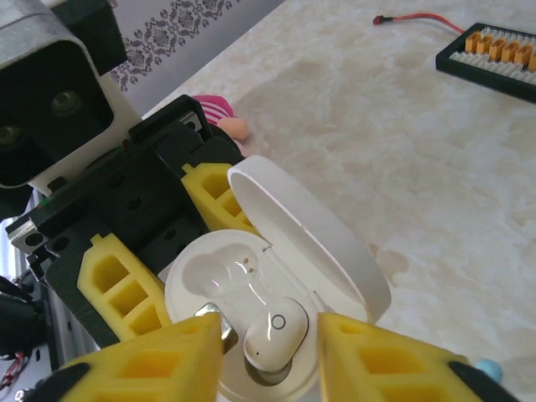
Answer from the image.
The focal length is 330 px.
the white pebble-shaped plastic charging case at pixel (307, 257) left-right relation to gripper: right
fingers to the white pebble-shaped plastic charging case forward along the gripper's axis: 2 cm
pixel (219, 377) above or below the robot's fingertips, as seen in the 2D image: below
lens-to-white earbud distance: 9 cm
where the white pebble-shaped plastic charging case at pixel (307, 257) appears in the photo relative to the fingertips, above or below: above
